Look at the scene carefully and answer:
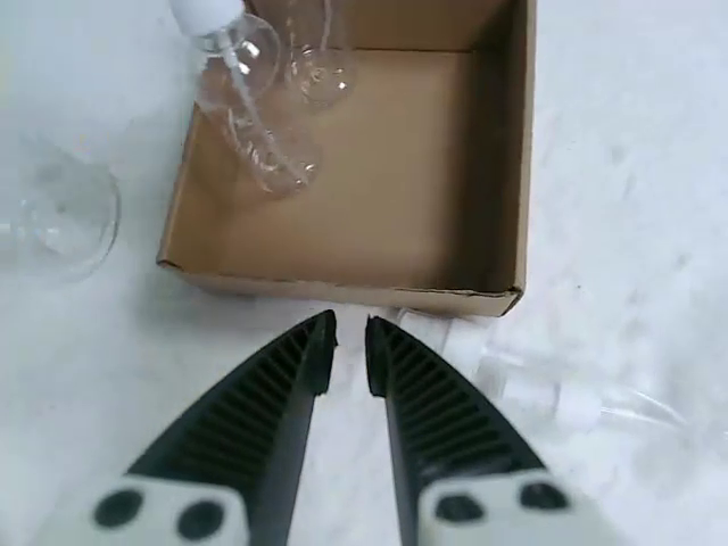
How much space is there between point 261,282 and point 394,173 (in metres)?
0.107

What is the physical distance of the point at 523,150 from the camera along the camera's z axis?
232mm

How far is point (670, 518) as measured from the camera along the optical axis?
230 millimetres

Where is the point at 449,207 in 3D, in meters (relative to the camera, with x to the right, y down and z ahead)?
(0.042, -0.037, 0.285)

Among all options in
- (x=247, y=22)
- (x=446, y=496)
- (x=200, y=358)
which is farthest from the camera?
(x=200, y=358)

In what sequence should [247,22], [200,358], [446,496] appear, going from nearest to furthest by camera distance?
[446,496] → [247,22] → [200,358]

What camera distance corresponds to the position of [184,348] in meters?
0.266

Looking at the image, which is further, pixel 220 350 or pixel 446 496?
pixel 220 350

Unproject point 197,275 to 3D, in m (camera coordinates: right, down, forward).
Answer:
(-0.082, 0.001, 0.236)

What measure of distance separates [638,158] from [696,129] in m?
0.037

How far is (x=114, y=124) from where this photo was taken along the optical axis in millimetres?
310

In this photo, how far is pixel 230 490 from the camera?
8.0cm

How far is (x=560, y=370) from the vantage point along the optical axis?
0.252 m

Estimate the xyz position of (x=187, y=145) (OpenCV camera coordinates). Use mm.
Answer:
(-91, -62, 250)

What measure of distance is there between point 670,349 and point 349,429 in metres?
0.161

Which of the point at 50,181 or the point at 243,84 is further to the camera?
the point at 50,181

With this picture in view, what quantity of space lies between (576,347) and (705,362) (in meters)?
0.060

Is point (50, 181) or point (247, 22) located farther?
point (50, 181)

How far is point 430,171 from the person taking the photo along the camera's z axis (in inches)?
11.52

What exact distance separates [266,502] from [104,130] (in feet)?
0.969

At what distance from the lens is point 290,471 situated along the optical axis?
0.345 ft

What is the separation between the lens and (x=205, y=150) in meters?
0.264
